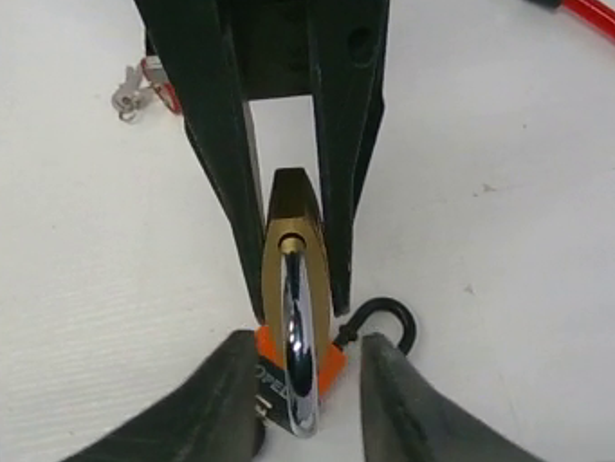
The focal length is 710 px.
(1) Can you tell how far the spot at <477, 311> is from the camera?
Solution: 35.3cm
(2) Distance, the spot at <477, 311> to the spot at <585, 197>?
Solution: 9.4cm
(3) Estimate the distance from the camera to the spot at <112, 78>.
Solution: 40.7cm
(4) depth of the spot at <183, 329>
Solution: 34.2cm
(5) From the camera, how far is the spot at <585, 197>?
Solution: 38.5cm
